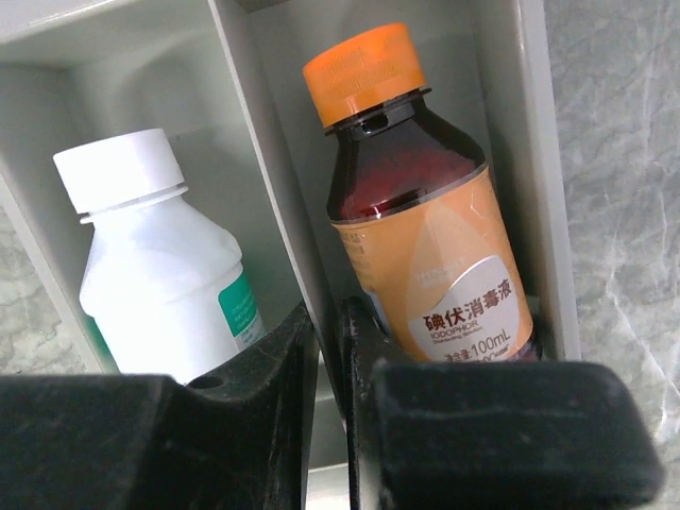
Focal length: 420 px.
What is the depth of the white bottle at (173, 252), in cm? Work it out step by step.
Actual span: about 4.0 cm
Edges: (84, 279), (231, 235)
Span in pixels = sqrt((231 - 84)^2 + (279 - 235)^2) = 153 px
Depth = focal length * actual span / span in pixels = 420 * 4.0 / 153 = 11.0 cm
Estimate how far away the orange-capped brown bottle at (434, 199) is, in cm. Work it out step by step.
Actual span: about 4.0 cm
Edges: (335, 228), (491, 183)
Span in pixels = sqrt((491 - 335)^2 + (228 - 183)^2) = 162 px
Depth = focal length * actual span / span in pixels = 420 * 4.0 / 162 = 10.4 cm
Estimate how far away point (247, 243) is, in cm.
14.8
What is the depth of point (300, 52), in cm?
12.8
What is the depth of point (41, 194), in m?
0.113
